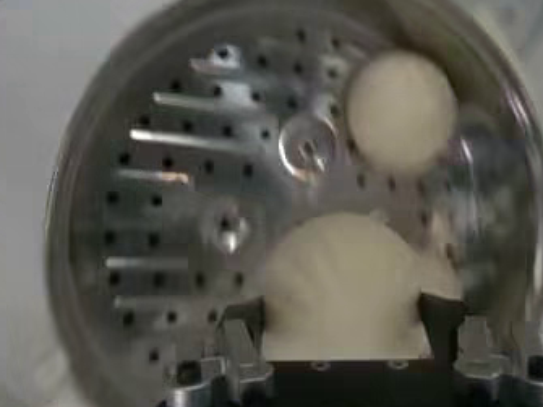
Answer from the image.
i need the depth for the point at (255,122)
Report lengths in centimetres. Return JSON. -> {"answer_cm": 33.9}
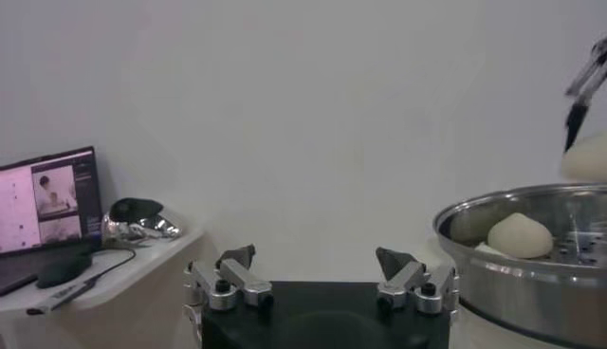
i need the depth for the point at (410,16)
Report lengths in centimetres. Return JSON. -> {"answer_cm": 66.7}
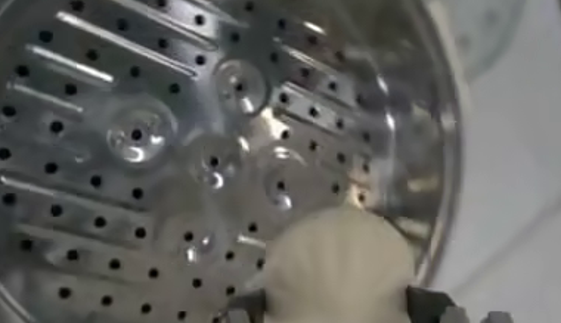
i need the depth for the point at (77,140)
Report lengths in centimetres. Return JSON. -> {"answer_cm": 29.1}
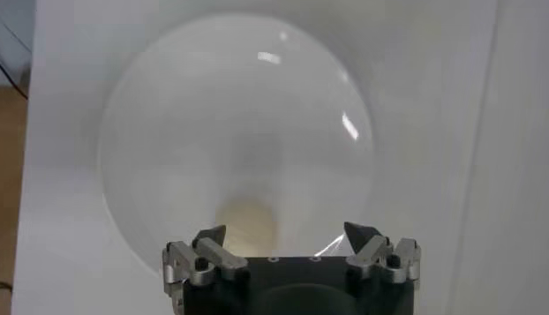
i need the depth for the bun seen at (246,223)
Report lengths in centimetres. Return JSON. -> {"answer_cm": 34.7}
